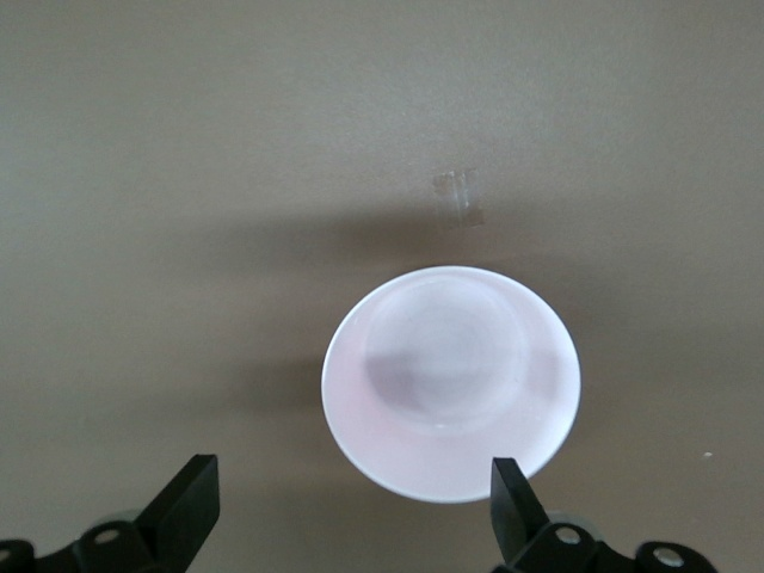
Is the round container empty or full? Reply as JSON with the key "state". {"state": "empty"}
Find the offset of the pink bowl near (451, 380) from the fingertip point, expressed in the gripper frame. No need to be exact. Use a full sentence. Along the gripper's own axes, the pink bowl near (451, 380) is offset from the fingertips by 0.05 m to the right, 0.00 m up and 0.10 m forward.
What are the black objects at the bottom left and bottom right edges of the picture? gripper fingers
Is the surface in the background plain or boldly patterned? plain
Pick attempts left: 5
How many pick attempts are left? 5 attempts
